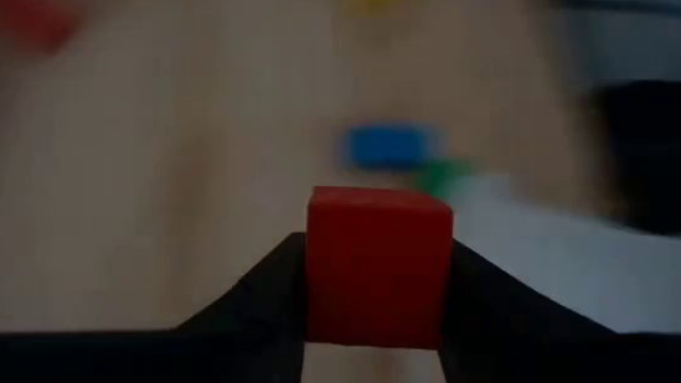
distance camera the small red cube at (x=377, y=267)
No need to be exact.
Answer: The depth is 8 centimeters.
Is the surface at (x=547, y=316) nearer than 10 centimeters to the camera or not?
Answer: yes
So how far away from us is the surface at (x=60, y=169) in this picture? No need to be exact.
Answer: Roughly 26 centimeters.
Taking depth into account, what's the distance between the surface at (x=460, y=0) and the small red cube at (x=377, y=267)? No need to be exact.
Answer: roughly 37 centimeters
Which is farther away in this picture, the surface at (x=395, y=96) or the surface at (x=65, y=159)?
Answer: I'd go with the surface at (x=395, y=96).
So how far is the surface at (x=65, y=159) from the surface at (x=438, y=139)? No need to be exact.
Answer: About 27 centimeters.
Quick one: depth of the surface at (x=347, y=340)? No need to be exact.
Answer: 8 centimeters from the camera.
